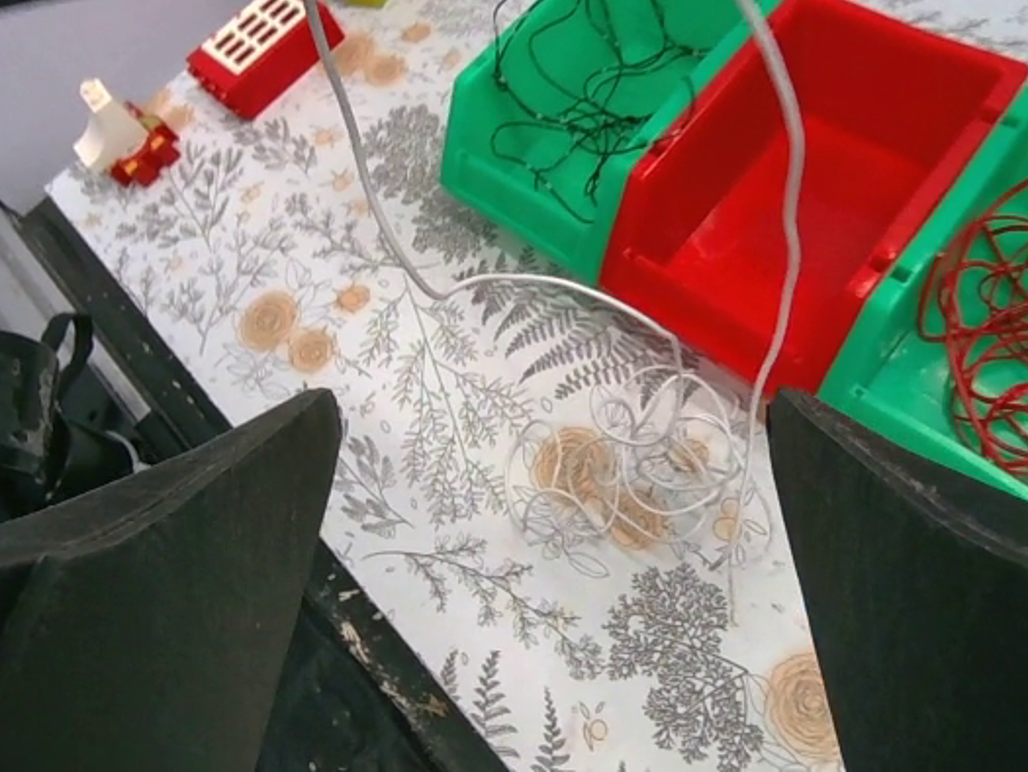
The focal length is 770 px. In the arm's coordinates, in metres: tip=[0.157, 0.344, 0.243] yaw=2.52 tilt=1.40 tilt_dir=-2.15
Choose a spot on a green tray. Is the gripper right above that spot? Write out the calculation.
Green tray: at (703, 18)
Where the gripper would land: (681, 604)
Offset right in the picture ≈ 0.042 m
Offset up in the picture ≈ 0.304 m
Picture right, in the arm's axes = (cos(yaw), sin(yaw)) = (cos(2.52), sin(2.52)) = (-0.813, 0.582)
Picture up, in the arm's axes = (-sin(yaw), cos(yaw)) = (-0.582, -0.813)
Move = offset right * picture right + offset up * picture up = 0.042 * (-0.813, 0.582) + 0.304 * (-0.582, -0.813) = (-0.211, -0.223) m
New position = tip + move = (0.157, 0.344) + (-0.211, -0.223) = (-0.054, 0.121) m
Length of the move = sqrt((-0.211)^2 + (-0.223)^2) = 0.307 m
Lined up (within 0.02 m)? 0.307 >= 0.02, so no
